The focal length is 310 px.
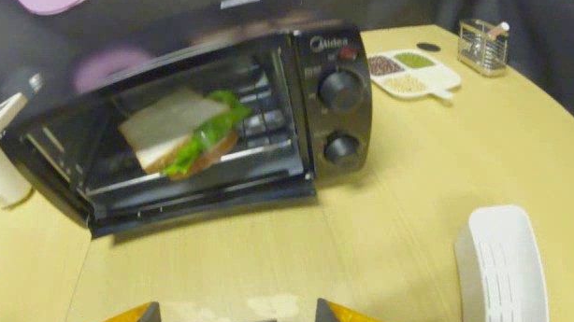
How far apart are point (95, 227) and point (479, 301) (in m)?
0.384

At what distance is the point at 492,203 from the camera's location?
29.1cm

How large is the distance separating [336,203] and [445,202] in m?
0.125

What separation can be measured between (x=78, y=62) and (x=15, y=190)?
318 mm

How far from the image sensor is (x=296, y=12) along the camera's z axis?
0.240 m

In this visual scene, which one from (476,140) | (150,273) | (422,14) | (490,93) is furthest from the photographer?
(422,14)

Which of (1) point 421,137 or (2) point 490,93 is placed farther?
(2) point 490,93

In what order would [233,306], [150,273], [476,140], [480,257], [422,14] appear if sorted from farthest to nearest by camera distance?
1. [422,14]
2. [476,140]
3. [150,273]
4. [233,306]
5. [480,257]

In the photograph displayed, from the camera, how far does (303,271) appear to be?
26.3 cm

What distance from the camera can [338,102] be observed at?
227 mm

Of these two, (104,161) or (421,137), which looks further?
(421,137)

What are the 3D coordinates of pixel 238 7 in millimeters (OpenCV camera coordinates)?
(-45, -194, 294)

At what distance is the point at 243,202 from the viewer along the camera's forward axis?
30.3 cm

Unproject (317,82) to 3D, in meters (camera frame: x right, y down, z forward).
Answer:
(0.024, -0.069, 0.228)

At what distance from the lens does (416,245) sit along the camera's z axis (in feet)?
0.882

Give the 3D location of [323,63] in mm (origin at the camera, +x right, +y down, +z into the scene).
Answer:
(29, -83, 217)

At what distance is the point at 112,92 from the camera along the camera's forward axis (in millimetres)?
197

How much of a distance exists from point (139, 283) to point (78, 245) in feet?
0.420

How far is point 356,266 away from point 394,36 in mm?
634

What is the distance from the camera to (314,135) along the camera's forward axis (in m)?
0.268

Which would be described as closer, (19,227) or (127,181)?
(127,181)

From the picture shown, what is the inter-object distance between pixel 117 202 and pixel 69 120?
12.4 cm

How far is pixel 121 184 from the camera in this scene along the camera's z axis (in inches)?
11.79
